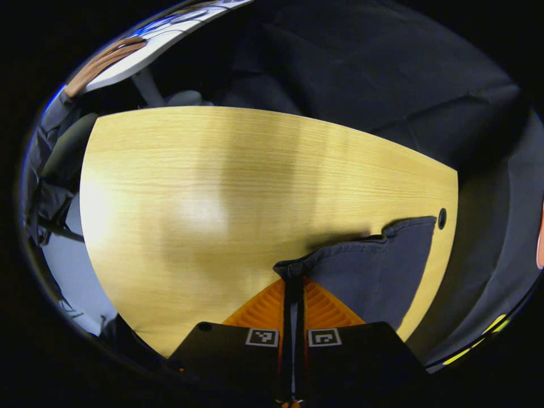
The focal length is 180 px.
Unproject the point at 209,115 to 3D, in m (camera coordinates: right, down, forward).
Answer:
(-0.073, -0.110, 0.172)

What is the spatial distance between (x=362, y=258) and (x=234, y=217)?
173 mm

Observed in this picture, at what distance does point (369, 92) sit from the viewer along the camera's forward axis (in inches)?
17.15

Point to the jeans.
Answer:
[373,266]

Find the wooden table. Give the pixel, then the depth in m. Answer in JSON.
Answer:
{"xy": [220, 198], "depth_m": 0.184}

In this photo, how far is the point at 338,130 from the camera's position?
21.0 cm

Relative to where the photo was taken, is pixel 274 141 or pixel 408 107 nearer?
pixel 274 141

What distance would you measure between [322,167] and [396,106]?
0.519 m

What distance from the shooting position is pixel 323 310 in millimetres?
91

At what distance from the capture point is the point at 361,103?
0.497 meters

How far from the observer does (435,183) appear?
0.283 meters

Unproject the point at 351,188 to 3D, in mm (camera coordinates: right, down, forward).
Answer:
(104, -24, 221)

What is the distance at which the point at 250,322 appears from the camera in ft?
0.266

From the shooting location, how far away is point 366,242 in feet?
0.671

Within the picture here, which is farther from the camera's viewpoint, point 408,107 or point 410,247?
point 408,107

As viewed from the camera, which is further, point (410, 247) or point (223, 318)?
point (410, 247)

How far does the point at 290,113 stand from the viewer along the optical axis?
2.530 ft

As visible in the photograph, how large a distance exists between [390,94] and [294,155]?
52.3cm

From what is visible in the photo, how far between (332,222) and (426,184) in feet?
0.845
